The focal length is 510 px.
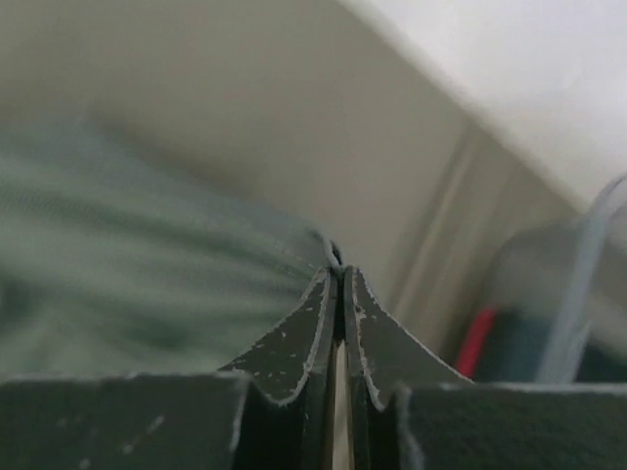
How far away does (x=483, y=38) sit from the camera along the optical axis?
0.247 metres

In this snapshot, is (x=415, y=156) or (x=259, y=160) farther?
(x=415, y=156)

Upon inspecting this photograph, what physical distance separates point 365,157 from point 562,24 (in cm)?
10.8

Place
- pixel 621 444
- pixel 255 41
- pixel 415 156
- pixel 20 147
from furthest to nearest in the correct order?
pixel 415 156
pixel 255 41
pixel 20 147
pixel 621 444

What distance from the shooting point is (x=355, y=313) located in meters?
0.105

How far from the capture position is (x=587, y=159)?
28.8cm

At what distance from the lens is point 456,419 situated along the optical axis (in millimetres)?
32

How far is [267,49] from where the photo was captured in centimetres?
23.3

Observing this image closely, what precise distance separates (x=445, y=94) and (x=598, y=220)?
11.0 centimetres

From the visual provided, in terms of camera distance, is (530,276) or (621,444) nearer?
(621,444)

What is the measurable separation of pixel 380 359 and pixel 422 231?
191 mm

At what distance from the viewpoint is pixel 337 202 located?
24.7cm

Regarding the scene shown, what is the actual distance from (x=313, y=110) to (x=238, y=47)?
44 mm

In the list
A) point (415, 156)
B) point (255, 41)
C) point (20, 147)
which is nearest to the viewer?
point (20, 147)

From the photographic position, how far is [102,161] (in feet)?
0.680

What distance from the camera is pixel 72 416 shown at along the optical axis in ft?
0.110

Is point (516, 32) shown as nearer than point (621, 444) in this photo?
No

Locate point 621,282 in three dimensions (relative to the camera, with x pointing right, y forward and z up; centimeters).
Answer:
(20.3, 32.4, -3.1)

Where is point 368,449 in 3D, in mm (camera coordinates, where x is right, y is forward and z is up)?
(5, 49, -20)

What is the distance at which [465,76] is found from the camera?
27.6 centimetres

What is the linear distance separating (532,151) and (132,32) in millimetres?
228

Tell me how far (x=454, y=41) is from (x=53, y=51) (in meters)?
0.186

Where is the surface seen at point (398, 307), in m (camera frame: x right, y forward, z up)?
(0.044, 0.261, -0.036)
